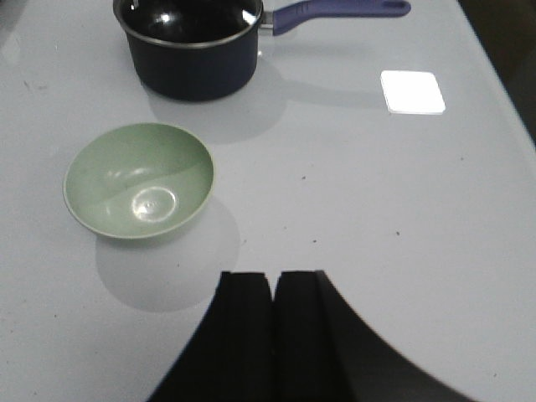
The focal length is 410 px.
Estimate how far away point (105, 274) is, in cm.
38.6
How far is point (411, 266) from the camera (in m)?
0.409
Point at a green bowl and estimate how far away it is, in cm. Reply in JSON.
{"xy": [140, 179], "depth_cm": 45.3}
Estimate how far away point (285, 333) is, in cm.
9.0
